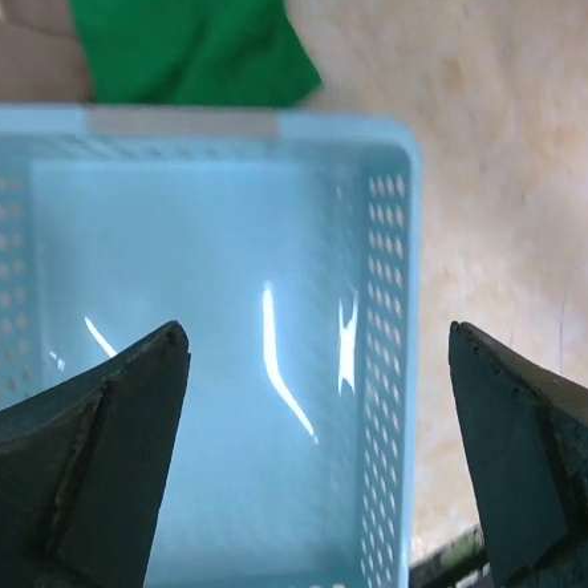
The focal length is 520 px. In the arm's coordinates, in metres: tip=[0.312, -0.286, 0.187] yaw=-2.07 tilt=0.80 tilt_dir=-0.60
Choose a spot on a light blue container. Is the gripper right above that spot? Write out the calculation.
Light blue container: pixel (92, 226)
Where the gripper would land: (293, 282)
Offset right in the image ~ -0.116 m
Offset up in the image ~ 0.033 m
Image right, in the arm's axes = (cos(yaw), sin(yaw)) = (cos(-2.07), sin(-2.07)) = (-0.479, -0.878)
Image up, in the arm's axes = (-sin(yaw), cos(yaw)) = (0.878, -0.479)
Move = offset right * image right + offset up * image up = -0.116 * (-0.479, -0.878) + 0.033 * (0.878, -0.479) = (0.085, 0.086) m
Goal = tip + move = (0.312, -0.286) + (0.085, 0.086) = (0.397, -0.200) m
Distance to move = sqrt(0.085**2 + 0.086**2) = 0.121 m
Lined up (within 0.02 m)? 0.121 >= 0.02, so no
